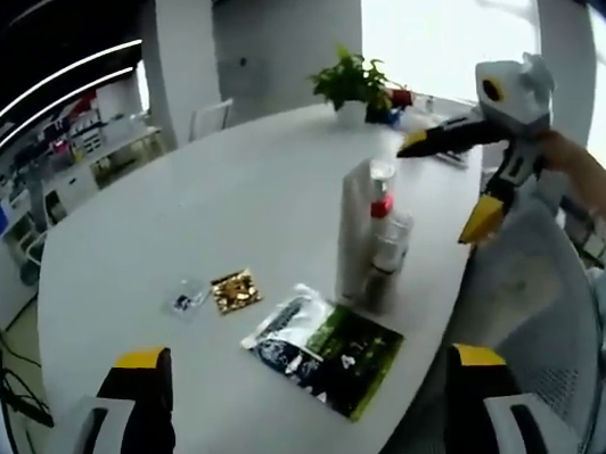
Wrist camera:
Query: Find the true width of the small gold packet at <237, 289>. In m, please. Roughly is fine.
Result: 0.06 m
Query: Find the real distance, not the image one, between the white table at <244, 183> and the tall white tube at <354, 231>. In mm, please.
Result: 442 mm
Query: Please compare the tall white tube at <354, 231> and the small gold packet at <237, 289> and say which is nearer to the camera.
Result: the tall white tube
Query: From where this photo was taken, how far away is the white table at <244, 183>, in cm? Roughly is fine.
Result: 58 cm
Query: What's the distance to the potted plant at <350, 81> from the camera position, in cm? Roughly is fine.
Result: 83 cm
